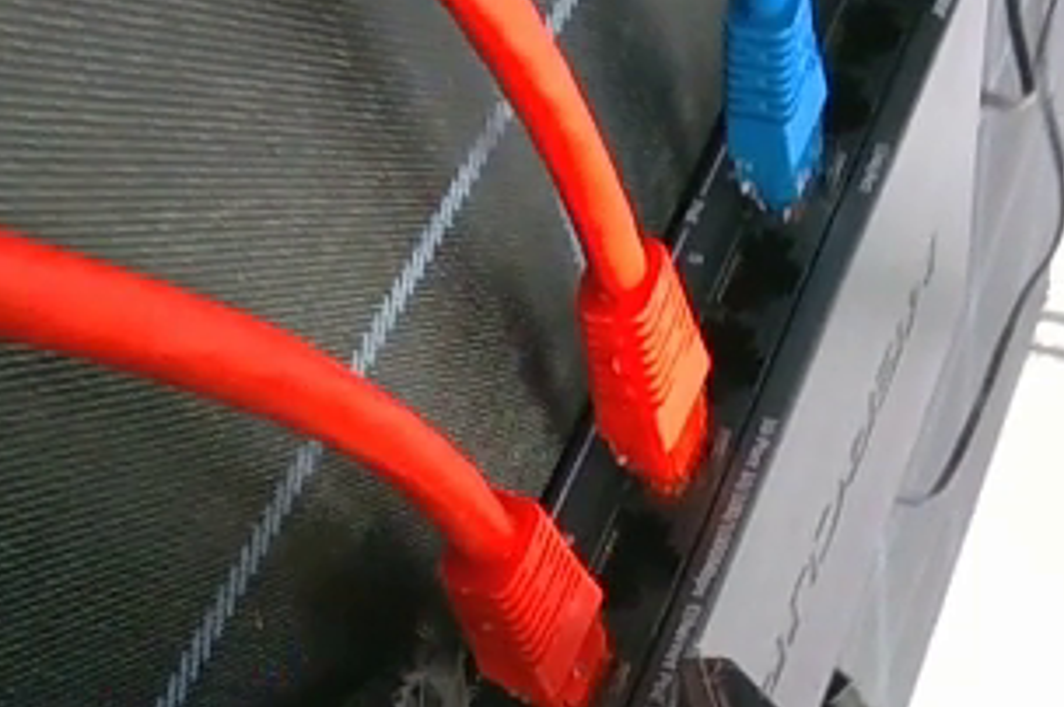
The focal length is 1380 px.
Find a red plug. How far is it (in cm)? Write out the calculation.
Pixel: (530, 607)
Edge pixels: (475, 649), (586, 570)
Apparent size = √((586 − 475)² + (649 − 570)²) = 136 px
True size ≈ 1.4 cm
Distance = focal length × true size ÷ apparent size = 1380 × 1.4 ÷ 136 = 14.2 cm
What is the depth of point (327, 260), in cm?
11.6
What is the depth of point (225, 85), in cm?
9.9
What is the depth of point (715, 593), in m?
0.164
